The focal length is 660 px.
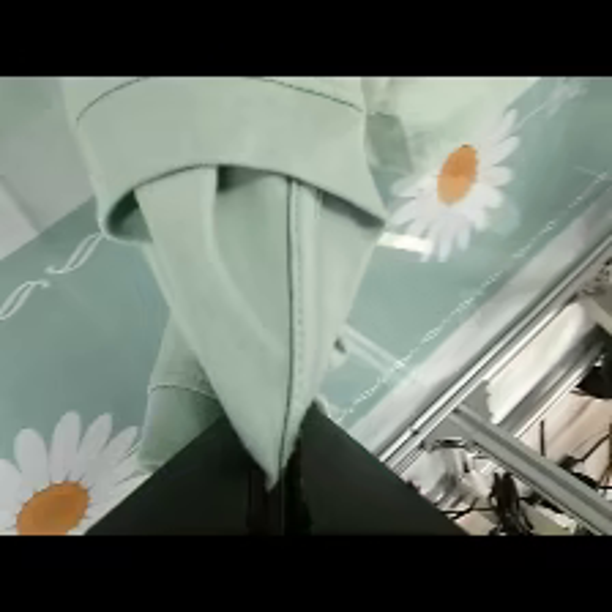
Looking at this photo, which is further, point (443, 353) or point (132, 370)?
point (443, 353)

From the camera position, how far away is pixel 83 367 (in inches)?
12.07

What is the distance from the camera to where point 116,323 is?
307 mm

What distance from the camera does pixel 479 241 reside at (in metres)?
0.47

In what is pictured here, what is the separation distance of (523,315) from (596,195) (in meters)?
0.12

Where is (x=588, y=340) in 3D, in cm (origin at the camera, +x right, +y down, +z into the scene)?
(31.3, 2.4, 67.5)

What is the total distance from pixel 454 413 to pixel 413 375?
0.07 meters

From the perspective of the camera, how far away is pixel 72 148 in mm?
258

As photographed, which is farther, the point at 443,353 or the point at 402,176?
the point at 443,353

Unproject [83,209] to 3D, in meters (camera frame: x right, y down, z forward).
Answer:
(-0.084, -0.045, 0.272)

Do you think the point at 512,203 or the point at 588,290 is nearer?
the point at 512,203

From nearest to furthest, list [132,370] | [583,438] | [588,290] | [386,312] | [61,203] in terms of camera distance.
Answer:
[61,203] < [132,370] < [386,312] < [588,290] < [583,438]

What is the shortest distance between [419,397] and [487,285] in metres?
0.10

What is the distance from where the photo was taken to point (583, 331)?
25.79 inches

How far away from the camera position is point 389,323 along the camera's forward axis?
0.44m

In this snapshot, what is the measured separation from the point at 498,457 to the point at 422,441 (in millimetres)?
60

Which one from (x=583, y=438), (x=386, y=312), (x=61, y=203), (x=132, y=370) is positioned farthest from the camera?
(x=583, y=438)

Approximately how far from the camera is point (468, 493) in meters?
0.63

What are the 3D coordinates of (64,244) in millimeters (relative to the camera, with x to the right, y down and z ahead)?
(-92, -30, 273)

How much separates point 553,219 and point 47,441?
1.338ft

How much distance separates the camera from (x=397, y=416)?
0.51 metres

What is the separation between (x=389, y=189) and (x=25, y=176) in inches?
8.24

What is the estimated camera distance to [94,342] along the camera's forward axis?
0.998ft
